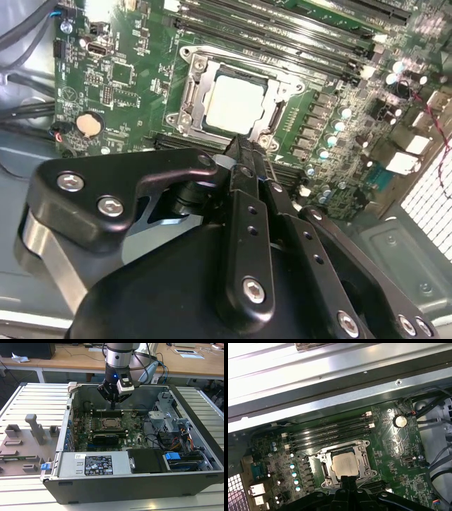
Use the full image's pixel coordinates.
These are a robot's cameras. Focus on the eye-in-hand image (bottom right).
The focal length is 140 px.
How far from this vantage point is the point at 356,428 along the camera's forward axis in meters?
0.245

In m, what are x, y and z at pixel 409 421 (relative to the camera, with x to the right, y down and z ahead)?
(0.125, -0.014, 0.247)

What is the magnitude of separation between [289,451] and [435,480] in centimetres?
27.2

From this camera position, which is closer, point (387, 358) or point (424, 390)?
point (424, 390)

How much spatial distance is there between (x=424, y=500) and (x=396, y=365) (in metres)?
0.257

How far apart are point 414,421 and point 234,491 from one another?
30.9cm

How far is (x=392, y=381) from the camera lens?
0.325 ft

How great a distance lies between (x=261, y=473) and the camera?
24.9 cm

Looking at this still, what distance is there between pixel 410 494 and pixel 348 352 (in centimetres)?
29.1

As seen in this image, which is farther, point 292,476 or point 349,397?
point 292,476

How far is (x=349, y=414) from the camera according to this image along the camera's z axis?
0.809 ft

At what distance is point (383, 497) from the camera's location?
104 millimetres

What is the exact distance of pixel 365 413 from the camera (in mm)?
235

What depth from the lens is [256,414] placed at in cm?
10.1

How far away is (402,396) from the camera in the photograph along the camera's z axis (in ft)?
0.775

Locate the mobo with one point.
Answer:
(389, 448)

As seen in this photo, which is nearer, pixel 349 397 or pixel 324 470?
pixel 349 397

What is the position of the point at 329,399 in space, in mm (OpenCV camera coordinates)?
(-7, -21, 100)
